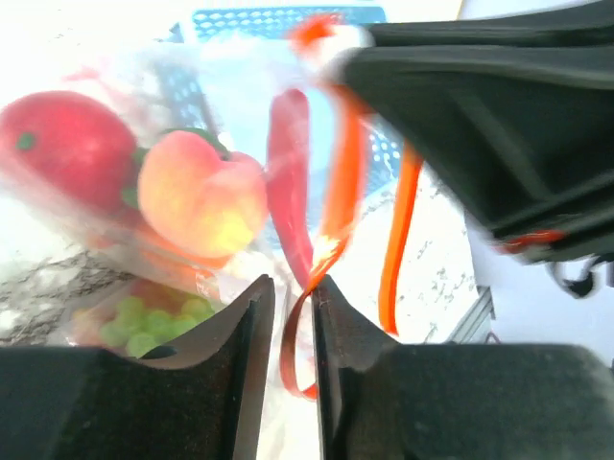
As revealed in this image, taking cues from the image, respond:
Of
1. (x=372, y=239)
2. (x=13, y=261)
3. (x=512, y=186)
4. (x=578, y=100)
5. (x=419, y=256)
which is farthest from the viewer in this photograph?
(x=419, y=256)

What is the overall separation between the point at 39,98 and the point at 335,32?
261 millimetres

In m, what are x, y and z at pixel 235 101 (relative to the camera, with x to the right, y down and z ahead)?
(-0.078, -0.140, 0.391)

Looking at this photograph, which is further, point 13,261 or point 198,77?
point 198,77

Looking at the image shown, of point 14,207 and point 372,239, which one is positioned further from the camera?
point 372,239

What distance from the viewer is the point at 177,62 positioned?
0.351 meters

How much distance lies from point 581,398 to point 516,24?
11.9 centimetres

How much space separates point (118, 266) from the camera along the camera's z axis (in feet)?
1.042

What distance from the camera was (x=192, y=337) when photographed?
84mm

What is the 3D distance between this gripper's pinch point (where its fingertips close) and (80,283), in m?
0.231

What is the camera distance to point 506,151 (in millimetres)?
124

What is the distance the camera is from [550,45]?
0.110 metres

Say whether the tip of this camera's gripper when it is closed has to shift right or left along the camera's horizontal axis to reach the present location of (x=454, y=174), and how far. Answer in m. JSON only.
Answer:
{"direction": "right", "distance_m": 0.059}

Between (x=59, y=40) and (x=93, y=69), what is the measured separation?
0.091 ft

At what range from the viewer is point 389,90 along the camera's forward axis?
11.5cm

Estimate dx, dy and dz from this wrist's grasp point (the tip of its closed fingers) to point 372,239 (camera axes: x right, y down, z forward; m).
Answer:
(0.102, -0.012, 0.426)

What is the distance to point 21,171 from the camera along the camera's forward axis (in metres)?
0.261

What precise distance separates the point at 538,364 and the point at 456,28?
11.2 centimetres

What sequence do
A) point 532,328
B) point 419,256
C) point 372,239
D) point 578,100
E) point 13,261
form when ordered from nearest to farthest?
point 578,100
point 13,261
point 372,239
point 419,256
point 532,328

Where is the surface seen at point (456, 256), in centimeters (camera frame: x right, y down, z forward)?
(30.4, 4.4, 78.3)

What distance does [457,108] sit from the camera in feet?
0.379

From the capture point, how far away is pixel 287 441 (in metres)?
0.452

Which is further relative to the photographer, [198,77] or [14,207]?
[198,77]

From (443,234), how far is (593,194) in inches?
25.64

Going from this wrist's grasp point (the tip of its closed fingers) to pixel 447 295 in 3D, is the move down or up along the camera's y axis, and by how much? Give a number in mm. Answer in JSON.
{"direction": "down", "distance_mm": 103}

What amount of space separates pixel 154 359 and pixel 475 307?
894 millimetres

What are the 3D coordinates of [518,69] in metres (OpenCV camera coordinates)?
(0.056, -0.045, 0.101)
